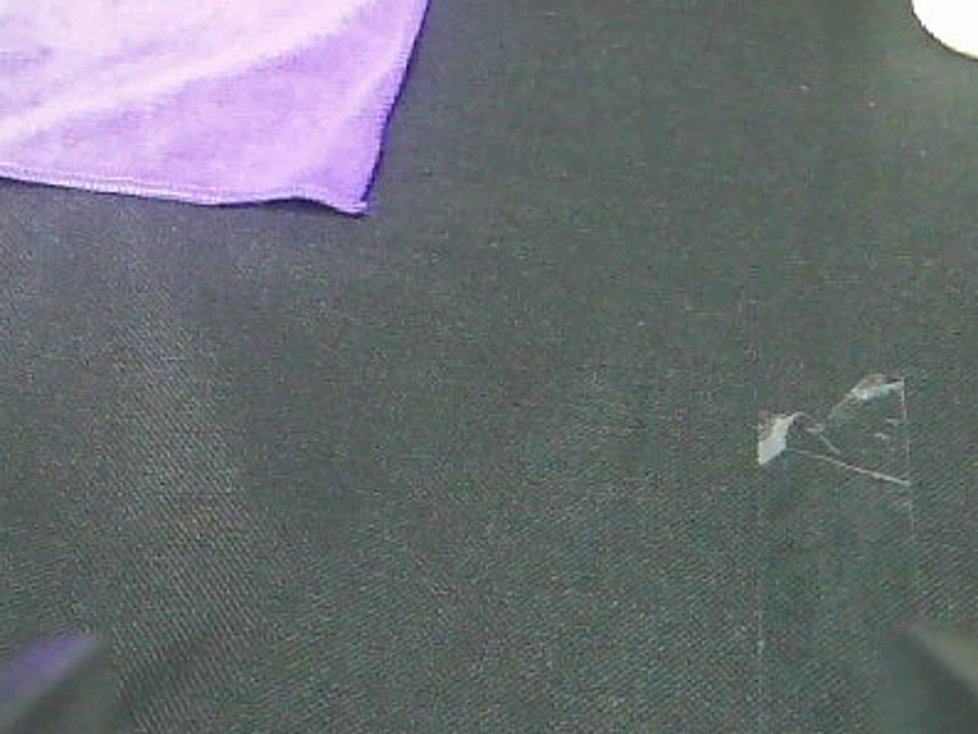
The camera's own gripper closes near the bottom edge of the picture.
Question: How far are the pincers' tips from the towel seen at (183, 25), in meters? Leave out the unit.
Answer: 0.434

